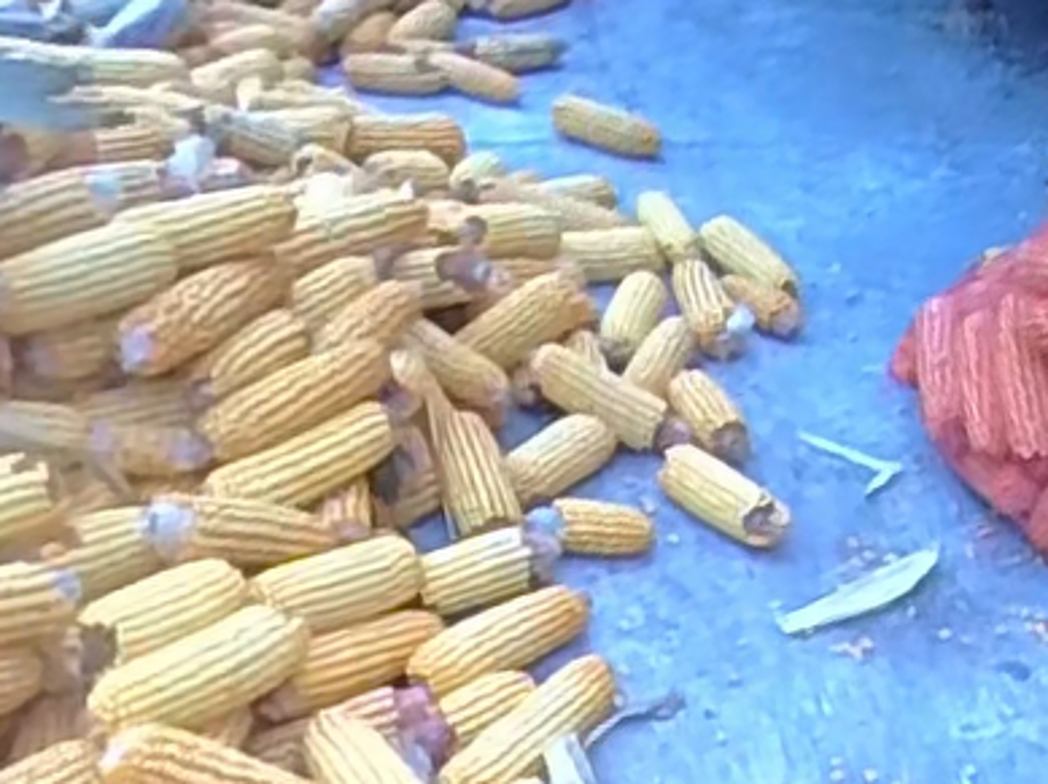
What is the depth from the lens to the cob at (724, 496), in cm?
137.5
